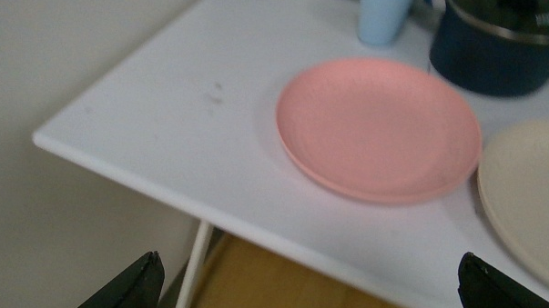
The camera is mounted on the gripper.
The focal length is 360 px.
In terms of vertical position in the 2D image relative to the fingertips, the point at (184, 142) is further up.
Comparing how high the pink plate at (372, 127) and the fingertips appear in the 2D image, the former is higher.
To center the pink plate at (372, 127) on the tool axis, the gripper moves 0.115 m to the right and 0.096 m down.
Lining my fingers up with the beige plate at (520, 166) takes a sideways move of 0.262 m to the right.
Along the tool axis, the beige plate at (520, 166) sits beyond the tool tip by 0.266 m.
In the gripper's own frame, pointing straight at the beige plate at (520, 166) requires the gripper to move down.
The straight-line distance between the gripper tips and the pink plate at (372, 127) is 0.365 m.
